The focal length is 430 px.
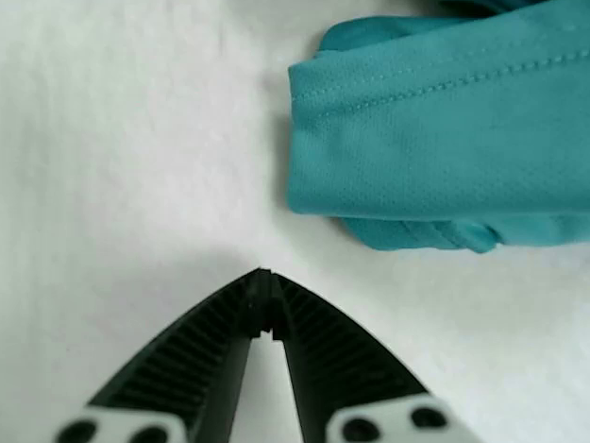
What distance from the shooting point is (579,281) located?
13.1 centimetres

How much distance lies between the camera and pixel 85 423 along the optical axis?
7.2cm

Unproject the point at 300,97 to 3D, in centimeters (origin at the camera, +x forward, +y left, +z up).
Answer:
(13.1, -0.2, 3.8)

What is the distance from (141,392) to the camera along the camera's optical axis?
82 mm

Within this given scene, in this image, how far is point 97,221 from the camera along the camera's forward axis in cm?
14.6

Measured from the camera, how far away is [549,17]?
10.1cm

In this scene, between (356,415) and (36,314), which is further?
(36,314)

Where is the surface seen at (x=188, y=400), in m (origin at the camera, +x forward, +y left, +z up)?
(0.081, 0.020, -0.034)

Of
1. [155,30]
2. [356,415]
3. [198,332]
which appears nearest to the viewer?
[356,415]

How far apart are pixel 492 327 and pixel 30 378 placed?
0.490 feet

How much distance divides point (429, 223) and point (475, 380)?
5.1 cm

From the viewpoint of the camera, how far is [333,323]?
10.4 cm

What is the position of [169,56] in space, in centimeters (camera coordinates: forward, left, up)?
(15.1, 4.4, 5.8)

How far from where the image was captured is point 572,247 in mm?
132

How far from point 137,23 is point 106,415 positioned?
134 millimetres

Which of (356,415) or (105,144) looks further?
(105,144)

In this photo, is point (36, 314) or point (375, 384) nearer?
point (375, 384)

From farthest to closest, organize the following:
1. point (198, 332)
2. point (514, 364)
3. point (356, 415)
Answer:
point (514, 364) → point (198, 332) → point (356, 415)

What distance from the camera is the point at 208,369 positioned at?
0.290ft

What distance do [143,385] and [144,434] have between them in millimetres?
13

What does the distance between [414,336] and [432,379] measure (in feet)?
0.044

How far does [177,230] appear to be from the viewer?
0.143 metres

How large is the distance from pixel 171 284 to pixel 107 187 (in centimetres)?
4.1
